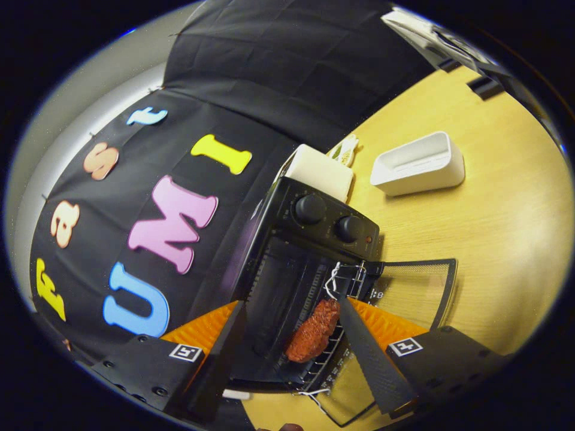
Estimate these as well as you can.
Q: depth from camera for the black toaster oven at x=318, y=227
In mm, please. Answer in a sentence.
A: Relative to the camera, the black toaster oven at x=318, y=227 sits at a depth of 221 mm.
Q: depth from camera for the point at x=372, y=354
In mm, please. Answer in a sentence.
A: Relative to the camera, the point at x=372, y=354 sits at a depth of 64 mm.
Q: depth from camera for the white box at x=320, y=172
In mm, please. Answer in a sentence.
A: Relative to the camera, the white box at x=320, y=172 sits at a depth of 413 mm.
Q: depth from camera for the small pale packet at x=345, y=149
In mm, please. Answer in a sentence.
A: Relative to the camera, the small pale packet at x=345, y=149 sits at a depth of 565 mm.
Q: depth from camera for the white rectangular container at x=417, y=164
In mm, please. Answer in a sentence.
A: Relative to the camera, the white rectangular container at x=417, y=164 sits at a depth of 254 mm.
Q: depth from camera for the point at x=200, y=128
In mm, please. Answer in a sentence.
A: Relative to the camera, the point at x=200, y=128 sits at a depth of 916 mm.
